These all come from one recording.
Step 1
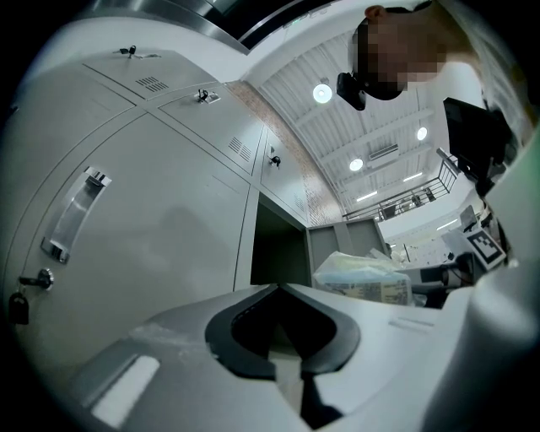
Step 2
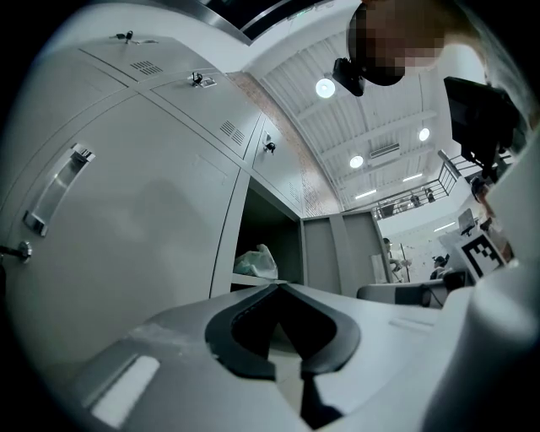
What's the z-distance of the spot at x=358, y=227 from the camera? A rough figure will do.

The scene depth at the spot at x=358, y=227 is 0.4m.

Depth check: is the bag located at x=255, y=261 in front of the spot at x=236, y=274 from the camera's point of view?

no

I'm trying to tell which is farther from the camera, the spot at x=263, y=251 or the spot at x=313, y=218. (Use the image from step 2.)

Of the two, the spot at x=263, y=251 and the spot at x=313, y=218, the farther is the spot at x=313, y=218.

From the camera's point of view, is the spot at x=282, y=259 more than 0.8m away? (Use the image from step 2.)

no

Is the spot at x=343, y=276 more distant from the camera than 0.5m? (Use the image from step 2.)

no

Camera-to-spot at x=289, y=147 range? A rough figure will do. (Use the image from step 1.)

By my estimate, the spot at x=289, y=147 is 2.2m from the camera.

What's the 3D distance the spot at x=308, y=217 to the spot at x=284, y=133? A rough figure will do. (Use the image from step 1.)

The real-world distance between the spot at x=308, y=217 and the spot at x=284, y=133 is approximately 2.5m.

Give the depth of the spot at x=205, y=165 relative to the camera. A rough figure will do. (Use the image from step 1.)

In camera coordinates, the spot at x=205, y=165 has a depth of 0.2m.

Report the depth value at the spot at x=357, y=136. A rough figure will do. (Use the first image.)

Seen from the camera, the spot at x=357, y=136 lies at a depth of 3.2m.

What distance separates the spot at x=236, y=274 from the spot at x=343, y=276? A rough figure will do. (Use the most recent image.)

Going straight from the spot at x=236, y=274 to the spot at x=343, y=276 covers 0.3m.

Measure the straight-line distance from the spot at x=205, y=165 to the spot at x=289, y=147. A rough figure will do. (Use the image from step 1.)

Measured point to point, the spot at x=205, y=165 and the spot at x=289, y=147 are 2.3m apart.

